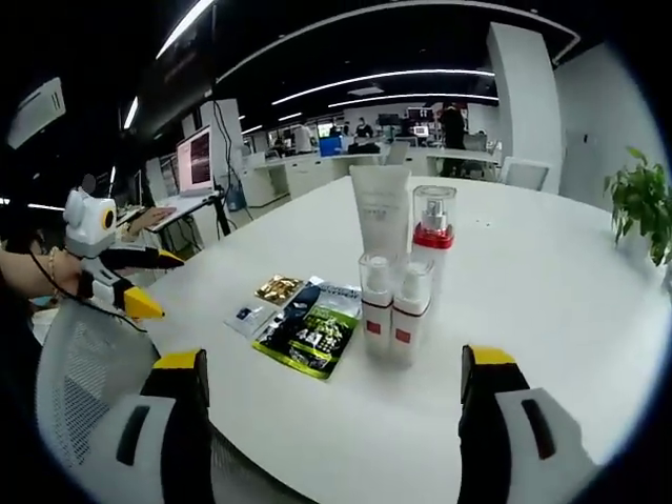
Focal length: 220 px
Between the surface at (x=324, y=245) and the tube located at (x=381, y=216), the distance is 286 mm.
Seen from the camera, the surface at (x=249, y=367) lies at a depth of 229 mm.
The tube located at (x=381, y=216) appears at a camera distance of 210 mm.
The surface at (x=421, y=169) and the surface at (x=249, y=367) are 2393 mm apart.
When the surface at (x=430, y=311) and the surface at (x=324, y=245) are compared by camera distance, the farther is the surface at (x=324, y=245).
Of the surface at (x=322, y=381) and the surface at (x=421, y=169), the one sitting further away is the surface at (x=421, y=169).
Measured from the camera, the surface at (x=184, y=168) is 710 mm away.
